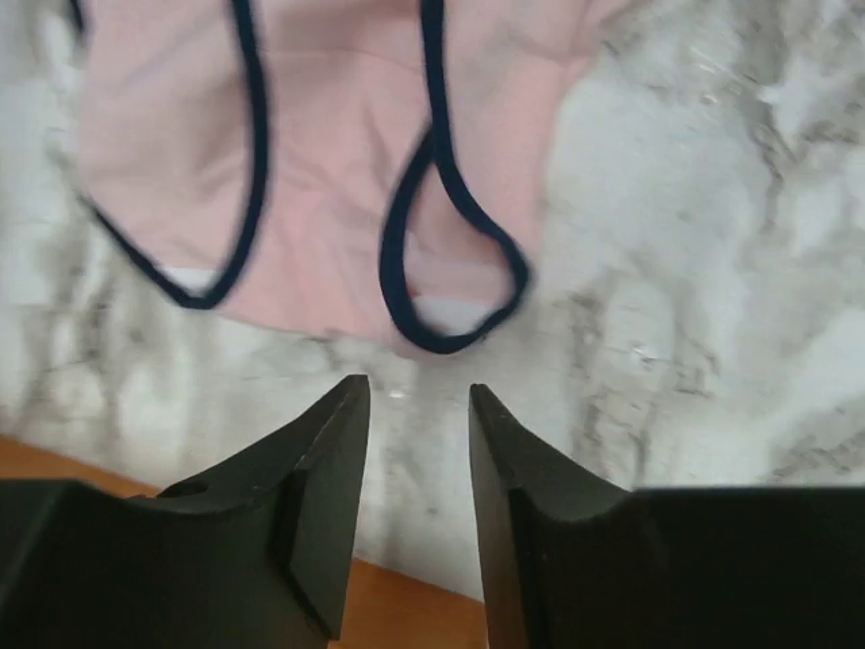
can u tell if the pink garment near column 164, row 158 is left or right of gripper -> Left.
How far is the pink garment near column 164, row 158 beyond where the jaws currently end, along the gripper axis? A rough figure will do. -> 10 cm.
